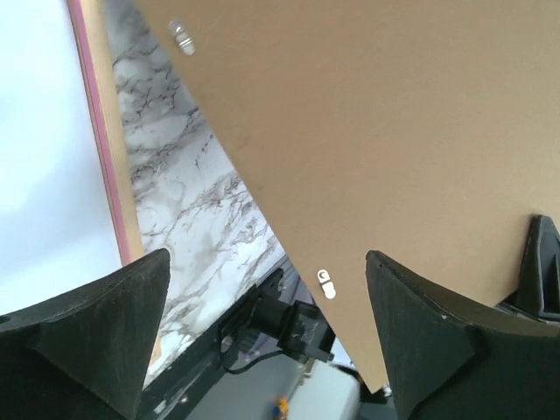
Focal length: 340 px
Question: Before grasping the small metal clip at (184, 39), does the gripper need to go left?
A) Yes
B) No
Answer: A) Yes

Question: What's the forward offset of the brown backing board at (391, 127) from the fingertips along the tool axis?
A) 1 in
B) 2 in
C) 10 in
D) 5 in
Answer: D) 5 in

Question: Is the gripper to the left of the brown backing board at (391, 127) in the image?
A) Yes
B) No
Answer: A) Yes

